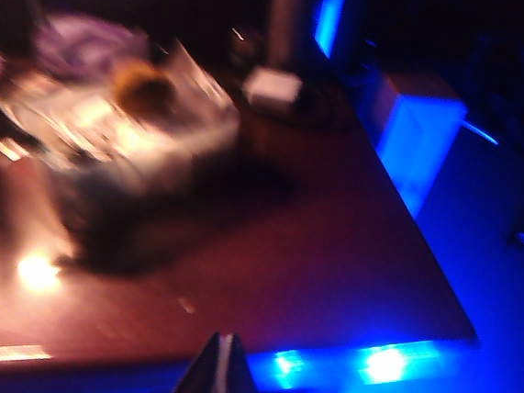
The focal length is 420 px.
How far ahead of the fingertips is the kiwi at pixel (142, 90), measured along the gripper's pointing direction, in centimeters? Use a full sentence.
Moving straight along its axis, the tool tip reaches the level of the kiwi at pixel (142, 90) after 39.4 cm.
Please say whether the kiwi at pixel (142, 90) lies to the right of the robot's hand.
Nope
Which direction, left or right, aligns the end effector with the box at pixel (119, 140)? Use a full sentence.
To center on the box at pixel (119, 140), the arm must translate left.
tcp to the box at pixel (119, 140) along the approach axis, how far
Use centimeters. Use a full sentence.
Moving straight along its axis, the tool tip reaches the level of the box at pixel (119, 140) after 36.3 cm.
